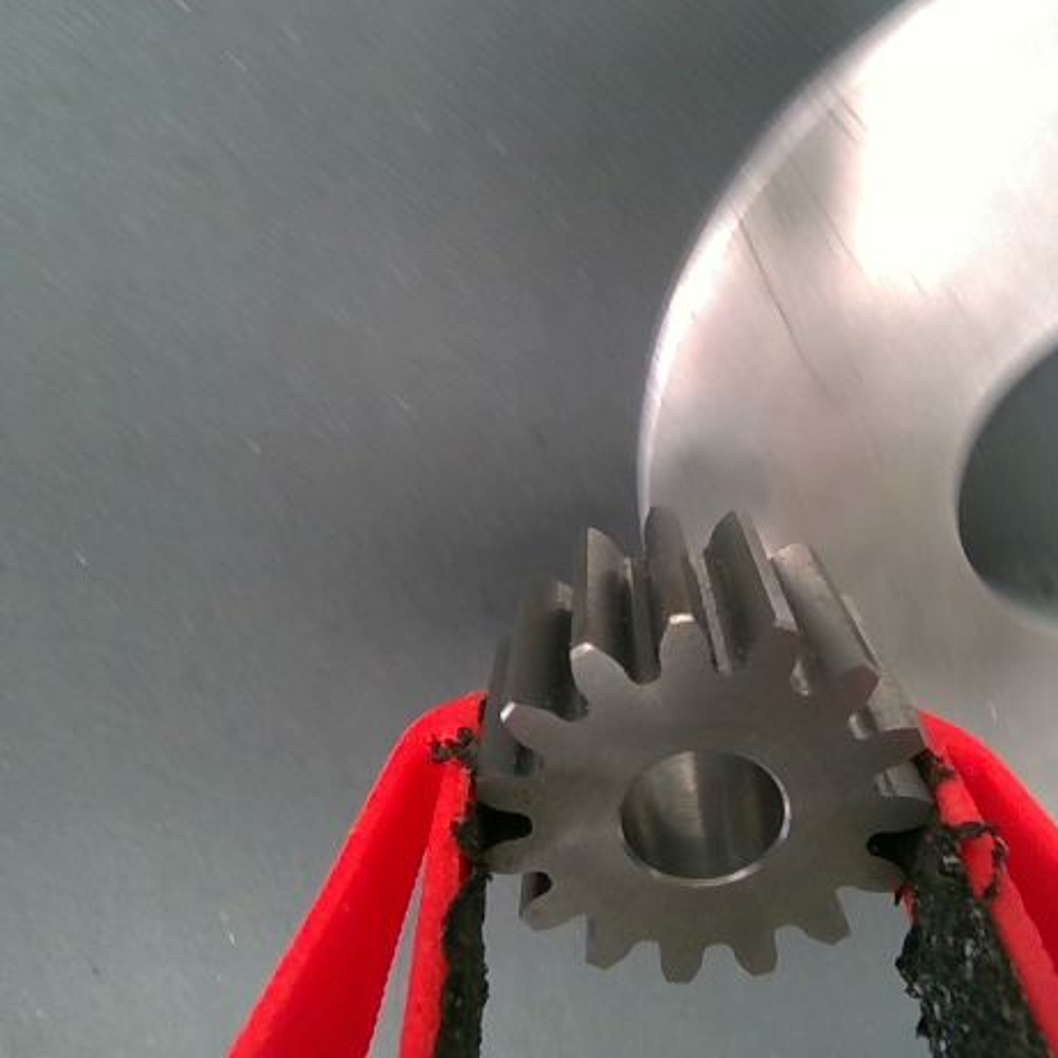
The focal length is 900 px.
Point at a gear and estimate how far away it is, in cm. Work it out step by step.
Pixel: (703, 747)
Edges: (502, 871), (862, 642)
Size in the image = √((862 − 502)² + (871 − 642)²) = 427 px
Actual size ≈ 3.9 cm
Depth = focal length × actual size / size in the image = 900 × 3.9 / 427 = 8.2 cm
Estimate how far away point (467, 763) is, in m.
0.08
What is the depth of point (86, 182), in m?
0.11
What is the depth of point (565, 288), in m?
0.12
